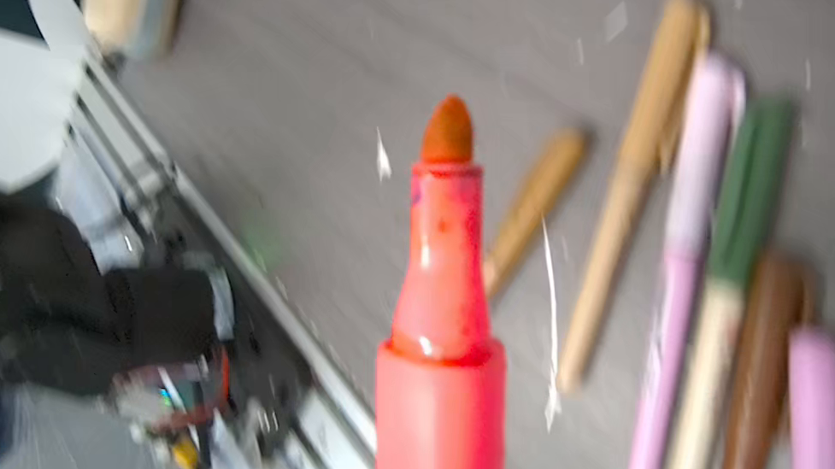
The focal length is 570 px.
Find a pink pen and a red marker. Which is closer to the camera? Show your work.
Pink pen: at (714, 102), depth ≈ 18.6 cm
Red marker: at (441, 362), depth ≈ 5.9 cm
Compare the depths: 5.9 < 18.6
Closer: red marker
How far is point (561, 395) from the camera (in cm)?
22.7
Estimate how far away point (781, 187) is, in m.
0.18
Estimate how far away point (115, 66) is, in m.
0.51
